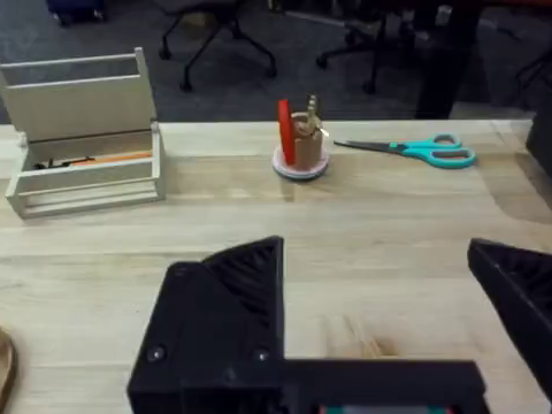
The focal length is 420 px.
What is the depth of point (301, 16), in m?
3.107
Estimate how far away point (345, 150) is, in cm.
64.2
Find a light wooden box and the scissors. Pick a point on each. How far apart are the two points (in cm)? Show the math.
Light wooden box: at (82, 119), depth ~ 57.3 cm
Scissors: at (439, 150), depth ~ 62.6 cm
Gap in the image plane ~ 51.0 cm
Depth gap = 62.6 - 57.3 = 5.3 cm
Total distance = sqrt(gap in the image plane**2 + depth gap**2) = sqrt(51.0**2 + 5.3**2) = 51.3 cm
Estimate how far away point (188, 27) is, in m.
2.932
